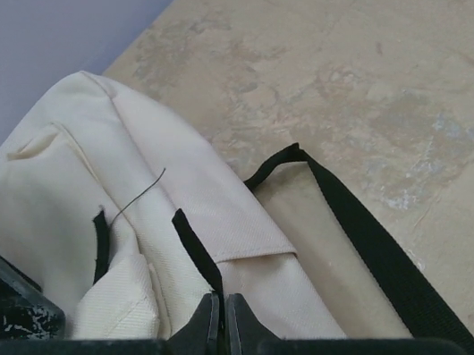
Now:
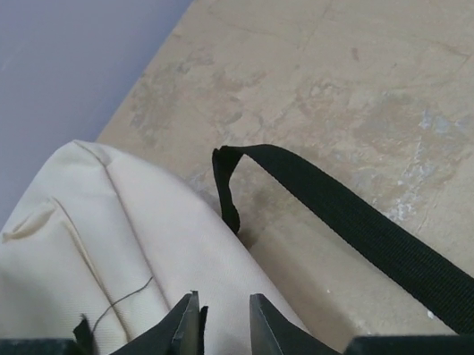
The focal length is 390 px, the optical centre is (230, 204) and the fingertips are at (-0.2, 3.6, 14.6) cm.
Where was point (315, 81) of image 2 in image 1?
[336, 67]
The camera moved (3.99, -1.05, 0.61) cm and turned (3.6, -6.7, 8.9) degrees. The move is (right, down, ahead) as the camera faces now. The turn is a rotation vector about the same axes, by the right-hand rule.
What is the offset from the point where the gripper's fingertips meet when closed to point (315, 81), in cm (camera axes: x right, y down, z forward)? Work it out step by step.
Match in image 1: (336, 67)
Lens distortion: small
Corrected for the turn = (336, 67) rotated by (-3.6, 6.7, -8.9) degrees = (362, 71)
Shift in x = 362 − 315 = 47 px
Pixels from centre = 362 − 230 = 132 px
Depth = (focal length × move right − pixels from centre × move ahead) / shift = (390 × 3.99 − 132 × 0.61) / 47 = (1556.1 − 80.52) / 47 = 1475.58 / 47 = 31.4 cm
Right of the camera = (x − centre x) × depth / focal length = (315 − 230) × 31.4 / 390 = 6.8 cm
Down from the camera = (y − centre y) × depth / focal length = (81 − 204) × 31.4 / 390 = -9.9 cm
From the fingertips = (right, down, depth) − fingertips = (6.8, -9.9, 31.4) − (-0.2, 3.6, 14.6) = (7.0, -13.5, 16.8) cm
Would the fingertips close on that exact spot? no
